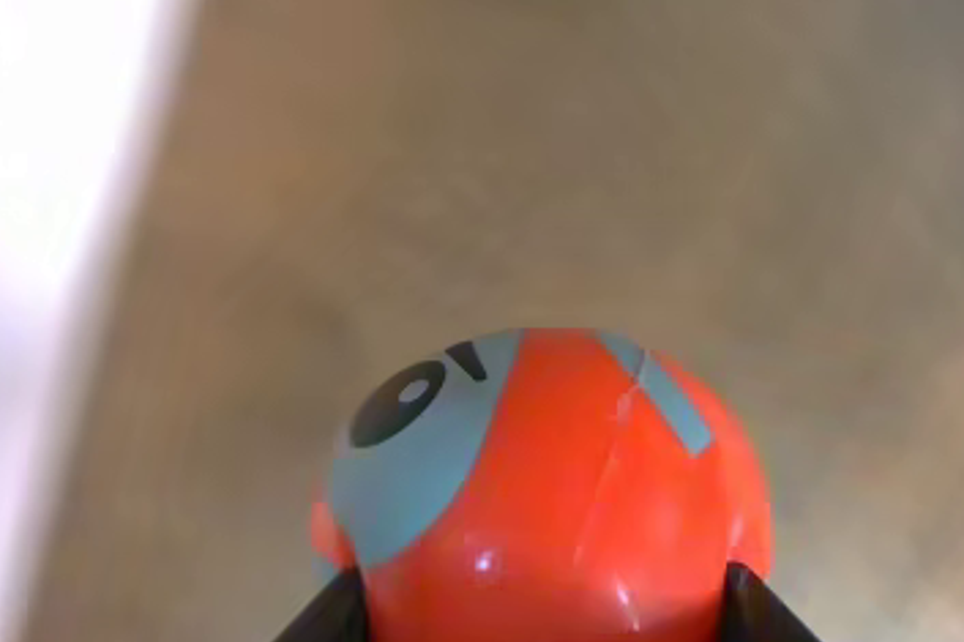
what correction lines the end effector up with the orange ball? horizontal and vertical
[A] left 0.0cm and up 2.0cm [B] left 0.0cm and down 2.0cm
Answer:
A
